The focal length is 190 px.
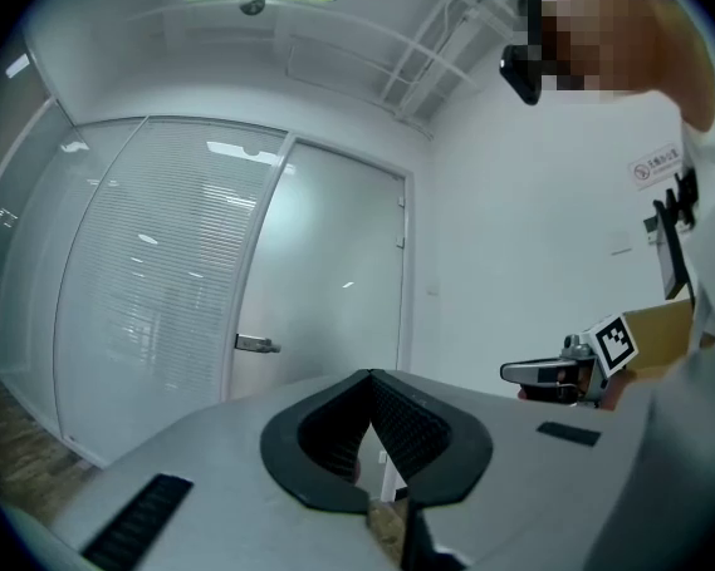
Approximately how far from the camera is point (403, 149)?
54.07 inches

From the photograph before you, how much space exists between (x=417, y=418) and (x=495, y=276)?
103.5 centimetres

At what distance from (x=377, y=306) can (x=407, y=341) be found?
0.904 ft

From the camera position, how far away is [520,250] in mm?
731

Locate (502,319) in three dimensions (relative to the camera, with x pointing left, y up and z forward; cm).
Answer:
(-68.9, -16.7, 76.9)

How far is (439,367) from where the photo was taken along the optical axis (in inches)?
41.31

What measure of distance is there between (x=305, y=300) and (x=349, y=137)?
1.241 metres

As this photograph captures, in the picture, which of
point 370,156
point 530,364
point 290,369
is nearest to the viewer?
point 530,364

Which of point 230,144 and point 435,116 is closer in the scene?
point 230,144

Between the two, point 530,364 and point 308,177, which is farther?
point 308,177

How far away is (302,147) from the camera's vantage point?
1091 millimetres

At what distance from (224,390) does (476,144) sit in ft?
7.060

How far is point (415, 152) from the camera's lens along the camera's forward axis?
1.417 metres

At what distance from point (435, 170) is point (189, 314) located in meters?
1.997

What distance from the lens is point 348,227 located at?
1.107m

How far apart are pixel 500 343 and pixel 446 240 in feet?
2.427

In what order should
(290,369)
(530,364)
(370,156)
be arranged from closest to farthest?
(530,364), (290,369), (370,156)

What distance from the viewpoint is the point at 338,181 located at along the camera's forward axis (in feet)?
3.731

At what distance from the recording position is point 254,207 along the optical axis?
93.0 cm

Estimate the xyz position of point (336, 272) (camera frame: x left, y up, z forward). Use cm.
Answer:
(11.8, 6.9, 104.1)

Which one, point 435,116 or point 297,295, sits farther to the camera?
point 435,116

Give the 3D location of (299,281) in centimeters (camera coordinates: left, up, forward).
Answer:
(30.3, 1.9, 97.4)

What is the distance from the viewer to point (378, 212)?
1.192 meters
